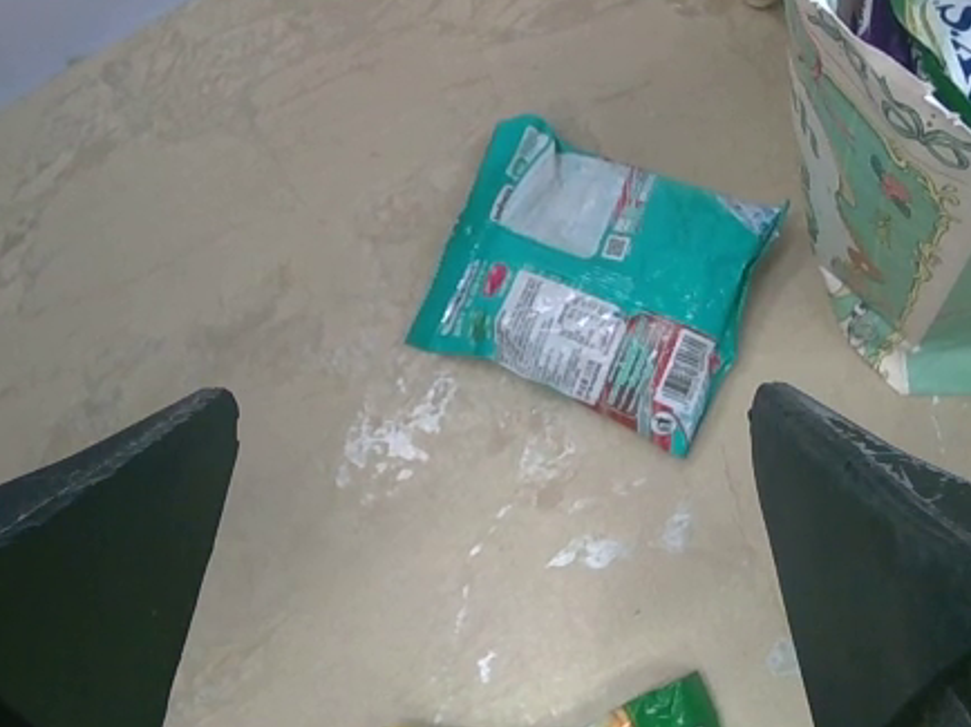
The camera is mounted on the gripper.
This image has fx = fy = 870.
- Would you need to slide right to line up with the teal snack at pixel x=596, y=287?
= Yes.
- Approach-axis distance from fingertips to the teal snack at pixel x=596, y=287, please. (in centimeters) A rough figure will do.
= 19
